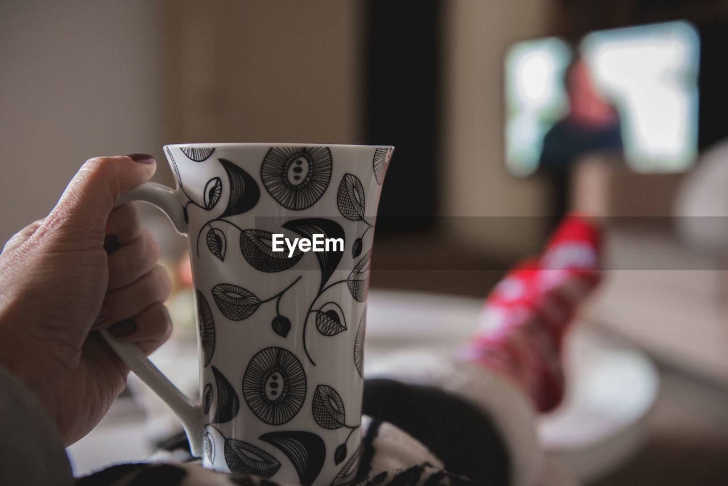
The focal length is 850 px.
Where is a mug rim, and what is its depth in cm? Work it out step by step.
Position in the image: (269, 144)
Edge pixels: (164, 146), (394, 146)
Size in pixels = 394 - 164 = 230 px
True size ≈ 8.9 cm
Distance = focal length · true size / size in pixels = 850 · 8.9 / 230 = 32.9 cm
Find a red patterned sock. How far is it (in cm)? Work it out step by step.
Position in the image: (538, 312)
Edge pixels: (508, 376), (582, 217)
Size in pixels = √((582 - 508)² + (376 - 217)²) = 175 px
True size ≈ 17.6 cm
Distance = focal length · true size / size in pixels = 850 · 17.6 / 175 = 85.5 cm
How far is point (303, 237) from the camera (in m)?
0.34
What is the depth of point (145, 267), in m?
0.41
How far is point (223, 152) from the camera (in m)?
0.34
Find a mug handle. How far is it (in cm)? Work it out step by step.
Position in the image: (134, 352)
Edge pixels: (147, 182), (193, 455)
Size in pixels = √((193 - 147)² + (455 - 182)²) = 277 px
True size ≈ 11.8 cm
Distance = focal length · true size / size in pixels = 850 · 11.8 / 277 = 36.2 cm
